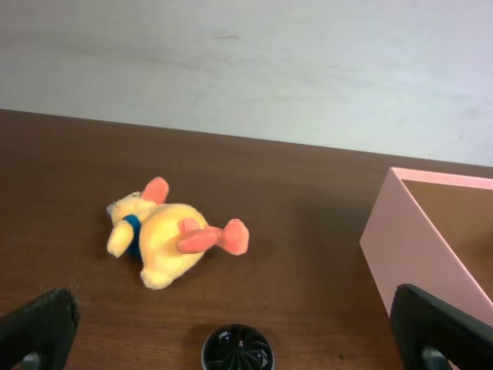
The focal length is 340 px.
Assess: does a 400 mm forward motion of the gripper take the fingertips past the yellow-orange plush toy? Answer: yes
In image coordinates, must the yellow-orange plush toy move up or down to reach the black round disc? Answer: down
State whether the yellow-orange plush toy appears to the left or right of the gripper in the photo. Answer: left
